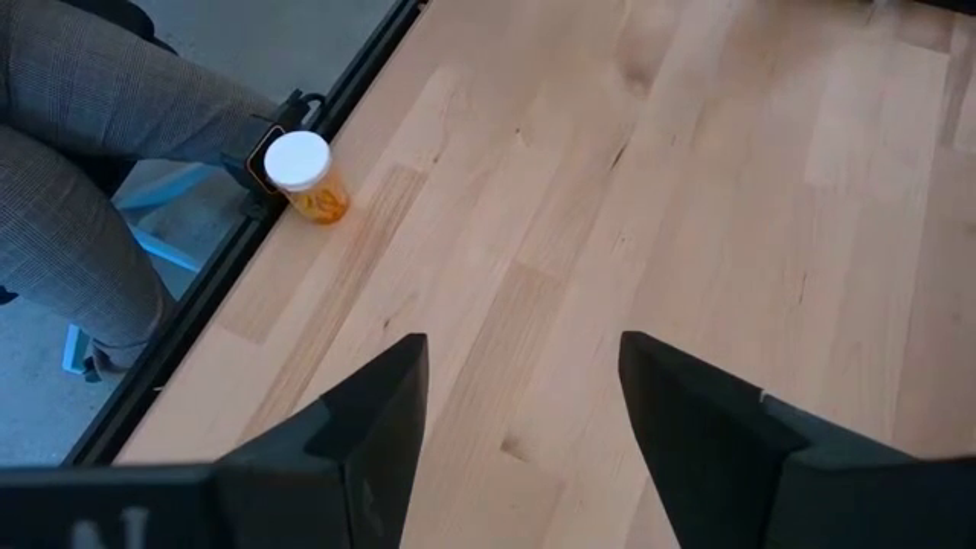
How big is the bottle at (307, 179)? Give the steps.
Physical size ≈ 7.6 cm
Edge pixels: (285, 134), (329, 223)
Size in pixels = √((329 - 285)² + (223 - 134)²) = 99 px
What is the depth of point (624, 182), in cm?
40.8
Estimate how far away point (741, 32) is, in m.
0.467
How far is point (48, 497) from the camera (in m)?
0.035
